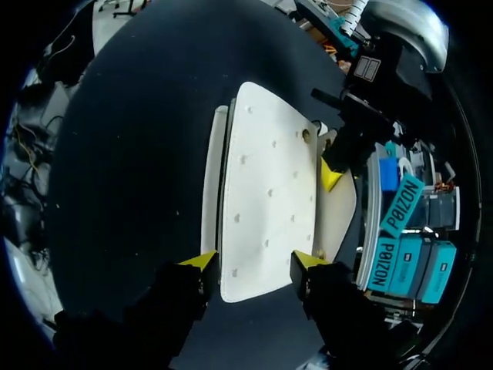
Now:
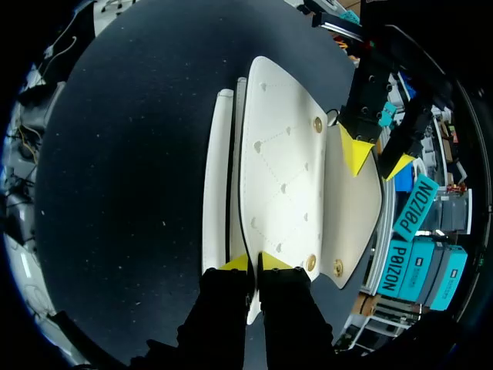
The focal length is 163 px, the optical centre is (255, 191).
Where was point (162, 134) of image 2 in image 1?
[169, 144]
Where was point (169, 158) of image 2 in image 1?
[175, 164]
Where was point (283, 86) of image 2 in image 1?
[269, 104]
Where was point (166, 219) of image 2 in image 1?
[173, 215]
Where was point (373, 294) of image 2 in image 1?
[363, 290]
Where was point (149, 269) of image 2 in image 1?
[158, 259]
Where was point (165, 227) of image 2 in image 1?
[172, 221]
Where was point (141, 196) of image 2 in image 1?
[152, 195]
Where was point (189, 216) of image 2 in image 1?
[192, 212]
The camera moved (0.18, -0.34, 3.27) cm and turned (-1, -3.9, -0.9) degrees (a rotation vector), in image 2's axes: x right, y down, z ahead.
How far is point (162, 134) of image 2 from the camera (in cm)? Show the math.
Match in image 1: (169, 144)
Lens distortion: too large to triangulate
Depth ≈ 11.7 cm
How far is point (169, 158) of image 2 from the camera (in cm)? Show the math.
Match in image 1: (175, 164)
Lens distortion: too large to triangulate
Depth ≈ 12.1 cm
